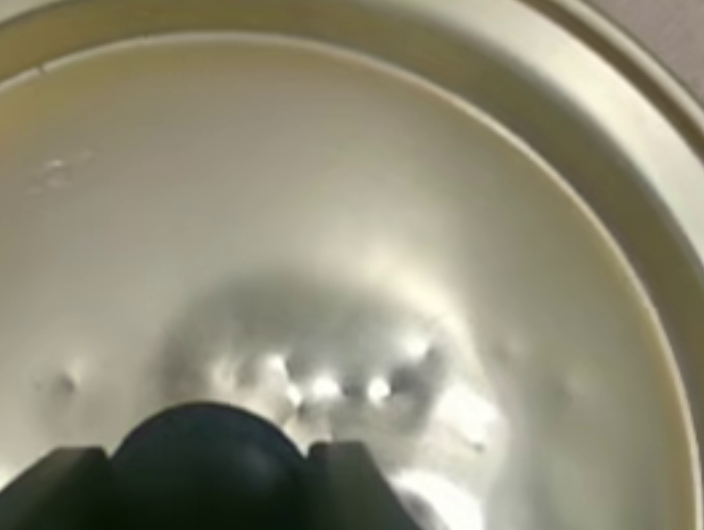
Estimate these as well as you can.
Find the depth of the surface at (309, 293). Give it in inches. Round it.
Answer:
Approximately 6 in
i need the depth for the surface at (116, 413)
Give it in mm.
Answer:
Approximately 140 mm
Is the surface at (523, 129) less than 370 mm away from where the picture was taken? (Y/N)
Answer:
Y
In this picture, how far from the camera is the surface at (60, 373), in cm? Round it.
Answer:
Approximately 14 cm
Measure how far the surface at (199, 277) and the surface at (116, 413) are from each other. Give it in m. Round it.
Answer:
Approximately 0.02 m
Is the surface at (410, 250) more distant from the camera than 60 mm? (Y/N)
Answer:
Y
